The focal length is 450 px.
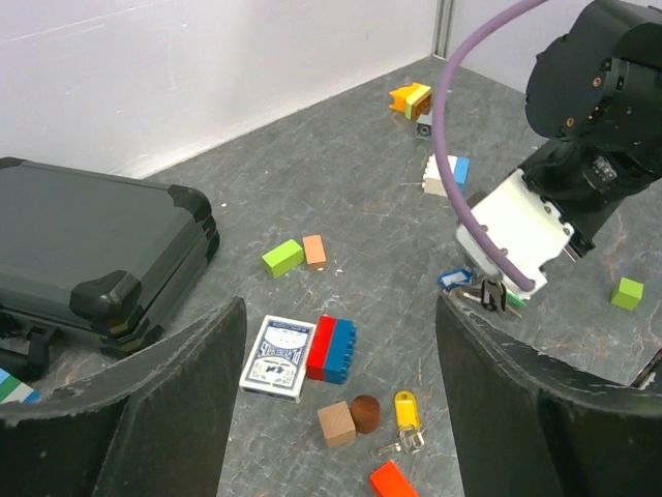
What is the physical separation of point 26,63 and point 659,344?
86.3 centimetres

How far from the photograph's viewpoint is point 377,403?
442mm

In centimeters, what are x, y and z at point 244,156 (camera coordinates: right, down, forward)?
(-14.9, -15.8, 77.9)

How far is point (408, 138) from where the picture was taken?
2.621ft

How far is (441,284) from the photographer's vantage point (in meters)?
0.57

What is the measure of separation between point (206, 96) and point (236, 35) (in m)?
0.11

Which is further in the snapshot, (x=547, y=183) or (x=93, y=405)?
(x=547, y=183)

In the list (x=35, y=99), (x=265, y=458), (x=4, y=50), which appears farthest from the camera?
(x=35, y=99)

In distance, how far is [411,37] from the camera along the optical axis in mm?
991

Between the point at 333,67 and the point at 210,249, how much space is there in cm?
50.5

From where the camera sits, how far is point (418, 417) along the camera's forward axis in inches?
17.87

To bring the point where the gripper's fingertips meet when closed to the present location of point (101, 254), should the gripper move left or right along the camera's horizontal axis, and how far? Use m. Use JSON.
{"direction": "left", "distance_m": 0.249}

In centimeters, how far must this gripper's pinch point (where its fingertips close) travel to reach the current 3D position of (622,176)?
23.6

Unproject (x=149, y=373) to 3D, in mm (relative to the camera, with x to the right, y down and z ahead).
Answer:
(-35, 24, 86)

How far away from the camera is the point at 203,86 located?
0.77 m

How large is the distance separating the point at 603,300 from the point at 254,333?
1.413ft

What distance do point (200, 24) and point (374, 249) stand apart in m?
0.45

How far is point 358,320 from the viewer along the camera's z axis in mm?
541

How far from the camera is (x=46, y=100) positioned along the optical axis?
63.6 cm

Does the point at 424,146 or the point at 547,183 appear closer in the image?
the point at 547,183

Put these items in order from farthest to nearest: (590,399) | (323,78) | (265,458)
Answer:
1. (323,78)
2. (265,458)
3. (590,399)

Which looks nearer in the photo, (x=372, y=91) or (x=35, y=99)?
(x=35, y=99)

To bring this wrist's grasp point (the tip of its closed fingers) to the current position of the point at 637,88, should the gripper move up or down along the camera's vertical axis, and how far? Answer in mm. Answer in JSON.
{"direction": "up", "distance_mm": 101}

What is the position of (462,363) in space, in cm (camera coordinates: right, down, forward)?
(3.4, 3.0, 11.4)

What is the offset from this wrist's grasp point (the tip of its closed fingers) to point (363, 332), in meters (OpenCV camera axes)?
(0.036, 0.081, 0.379)

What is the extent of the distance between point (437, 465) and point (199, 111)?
66.3 centimetres

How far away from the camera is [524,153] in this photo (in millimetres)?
757
